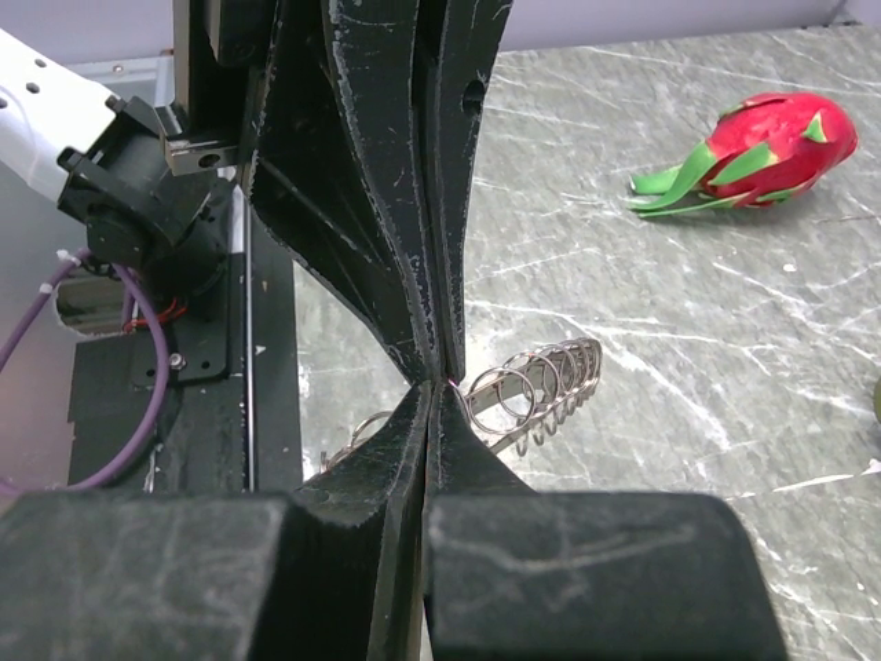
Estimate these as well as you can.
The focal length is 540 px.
the red dragon fruit how wide
(in inches)
Answer:
3.4
How far is the red dragon fruit from me, looking through this camera (inches)?
Answer:
17.2
